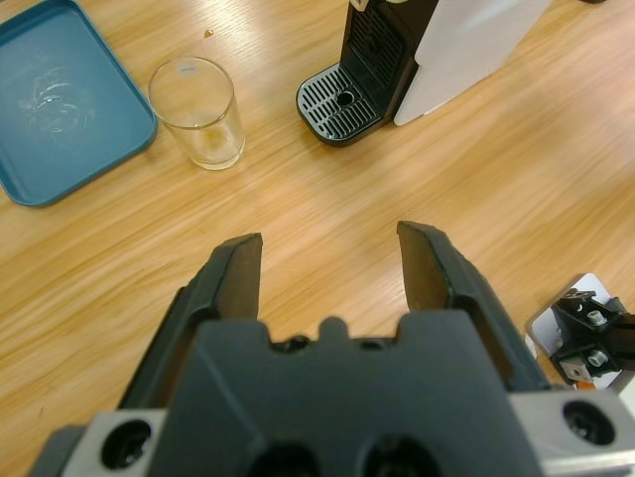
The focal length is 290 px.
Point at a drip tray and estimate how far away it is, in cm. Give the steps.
Position in the image: (333, 106)
Endpoints: (311, 76), (358, 138)
Apparent size = √((358 - 311)² + (138 - 76)²) = 78 px
Real size ≈ 8.8 cm
Depth = focal length × real size / apparent size = 290 × 8.8 / 78 = 32.7 cm
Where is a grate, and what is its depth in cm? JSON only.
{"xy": [373, 40], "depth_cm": 27.1}
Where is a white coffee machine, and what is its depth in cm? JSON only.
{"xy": [413, 54], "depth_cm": 24.4}
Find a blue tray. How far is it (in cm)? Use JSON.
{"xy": [75, 114], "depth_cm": 32.1}
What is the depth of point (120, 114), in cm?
32.5
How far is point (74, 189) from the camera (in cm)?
30.4
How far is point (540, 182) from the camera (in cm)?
36.4
